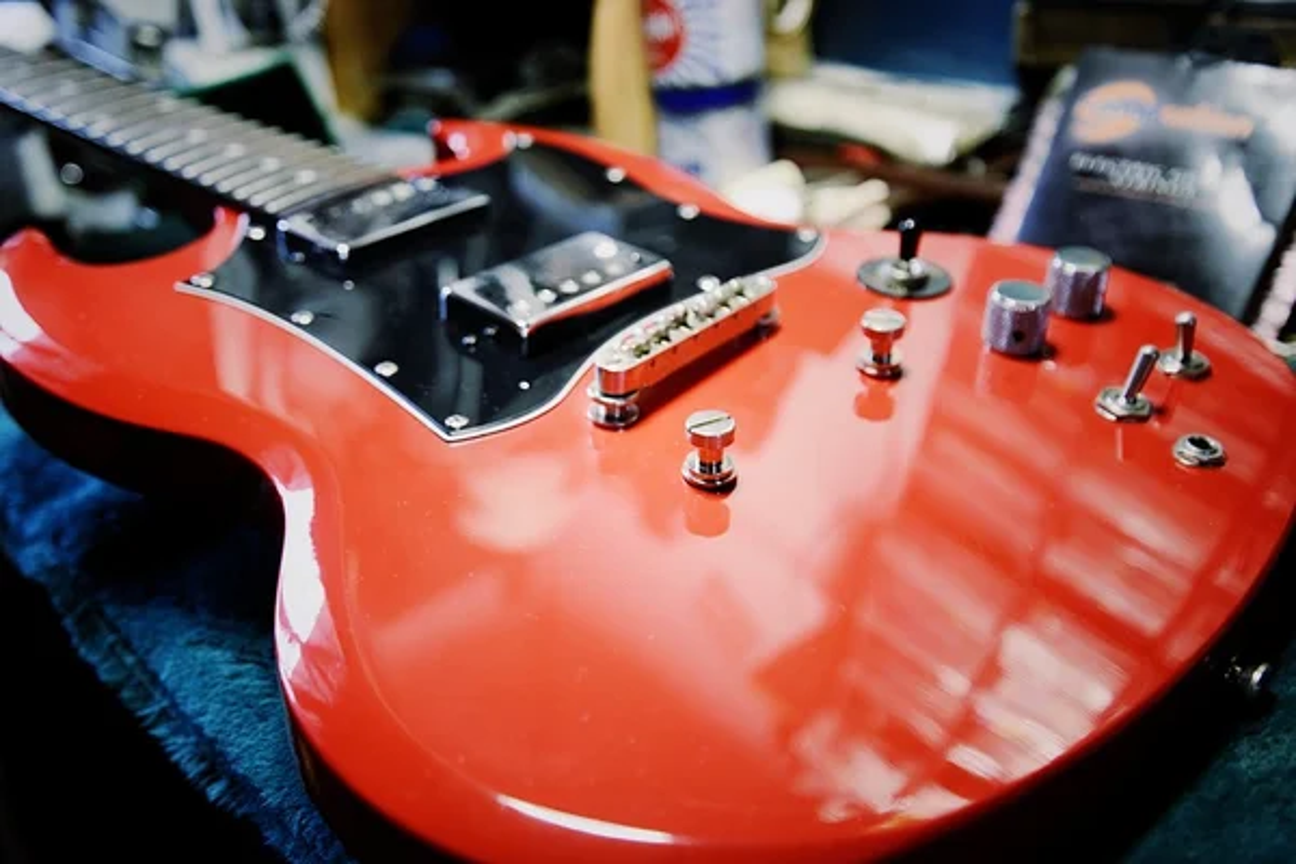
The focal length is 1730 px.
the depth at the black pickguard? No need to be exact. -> 61 centimeters
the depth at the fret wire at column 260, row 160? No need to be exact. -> 66 centimeters
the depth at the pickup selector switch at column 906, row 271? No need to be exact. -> 58 centimeters
